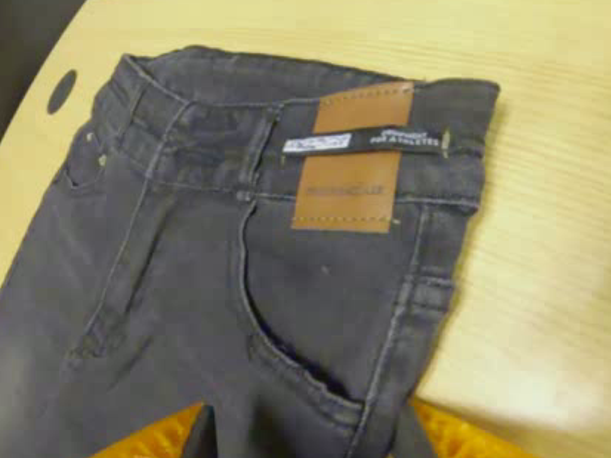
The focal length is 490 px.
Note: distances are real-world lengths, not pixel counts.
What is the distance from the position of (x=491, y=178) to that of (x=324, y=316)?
81 millimetres

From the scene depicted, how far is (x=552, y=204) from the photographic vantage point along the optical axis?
0.139 meters

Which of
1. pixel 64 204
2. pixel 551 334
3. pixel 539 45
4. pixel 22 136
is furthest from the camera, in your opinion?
pixel 22 136

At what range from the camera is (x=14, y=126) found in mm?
515

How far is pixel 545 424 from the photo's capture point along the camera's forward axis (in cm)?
12.1

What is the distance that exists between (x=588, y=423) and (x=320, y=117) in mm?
161

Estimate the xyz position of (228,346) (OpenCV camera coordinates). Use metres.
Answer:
(-0.031, 0.054, 0.185)

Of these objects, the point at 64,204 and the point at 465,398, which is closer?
the point at 465,398

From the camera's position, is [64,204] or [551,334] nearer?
[551,334]

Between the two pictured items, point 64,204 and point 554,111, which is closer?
point 554,111

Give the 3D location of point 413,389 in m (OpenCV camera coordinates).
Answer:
(0.035, 0.060, 0.145)

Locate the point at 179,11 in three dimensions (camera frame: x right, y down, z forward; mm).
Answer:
(-101, -198, 335)

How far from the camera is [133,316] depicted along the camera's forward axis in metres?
0.225

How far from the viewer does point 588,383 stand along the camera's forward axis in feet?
0.384

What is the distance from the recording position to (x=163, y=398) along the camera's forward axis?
7.70 inches

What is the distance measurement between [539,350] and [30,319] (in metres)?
0.325

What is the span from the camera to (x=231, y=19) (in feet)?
0.922

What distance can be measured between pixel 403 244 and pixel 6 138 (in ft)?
1.884

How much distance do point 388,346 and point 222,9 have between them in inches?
10.74

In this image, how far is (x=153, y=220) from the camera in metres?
0.236

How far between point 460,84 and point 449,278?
76mm

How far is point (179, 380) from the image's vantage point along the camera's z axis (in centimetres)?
19.4

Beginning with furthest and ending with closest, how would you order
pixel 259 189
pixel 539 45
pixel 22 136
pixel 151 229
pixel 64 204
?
pixel 22 136
pixel 64 204
pixel 151 229
pixel 259 189
pixel 539 45
